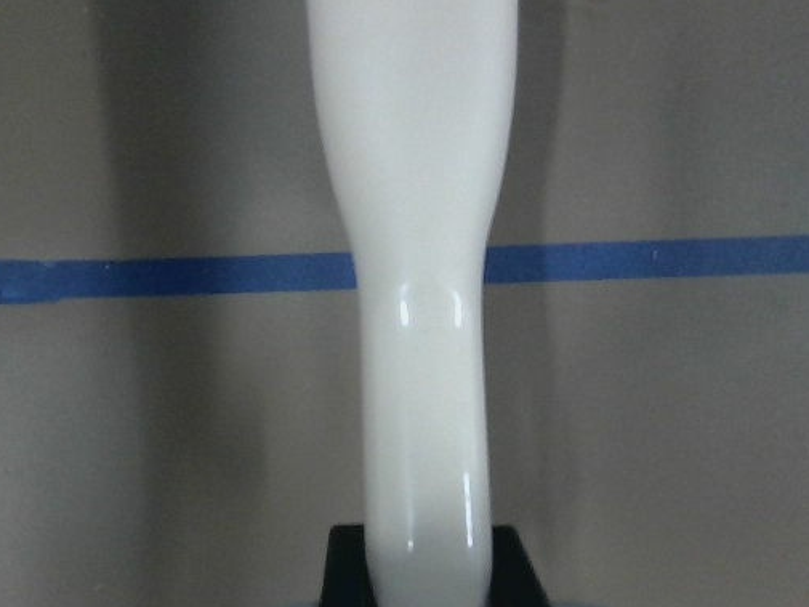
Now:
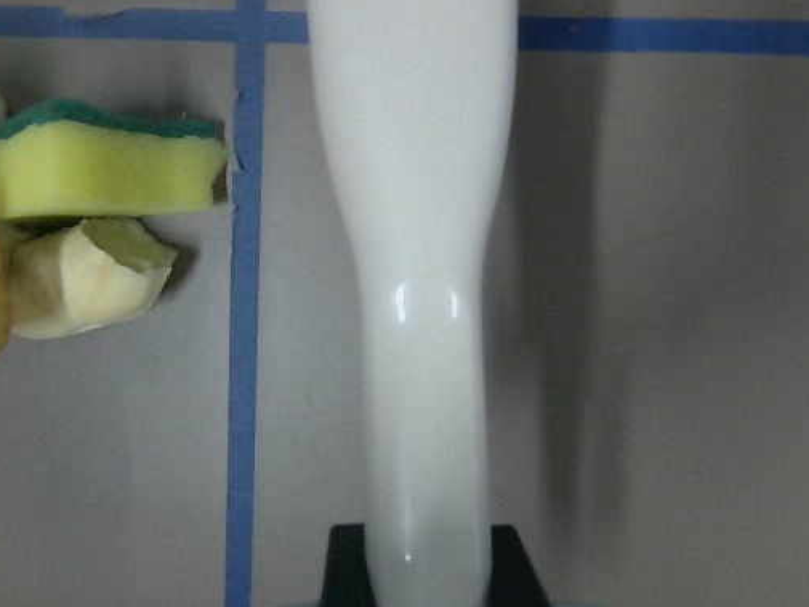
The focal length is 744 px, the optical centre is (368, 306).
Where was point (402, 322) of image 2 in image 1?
moved
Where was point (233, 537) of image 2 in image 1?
out of view
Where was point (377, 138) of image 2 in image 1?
moved
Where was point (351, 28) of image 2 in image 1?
moved
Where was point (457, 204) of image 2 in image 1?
moved
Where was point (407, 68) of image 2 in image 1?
moved
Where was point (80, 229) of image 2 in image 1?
out of view
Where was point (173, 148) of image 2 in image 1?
out of view
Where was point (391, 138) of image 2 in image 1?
moved
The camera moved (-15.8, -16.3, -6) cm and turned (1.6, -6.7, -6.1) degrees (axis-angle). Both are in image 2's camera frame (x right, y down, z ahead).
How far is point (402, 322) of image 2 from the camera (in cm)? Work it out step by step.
In image 1: it moved, so can't triangulate
Depth ~ 13.1 cm
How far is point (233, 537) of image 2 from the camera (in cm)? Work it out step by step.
In image 1: out of view, so can't triangulate
Depth ~ 27.1 cm
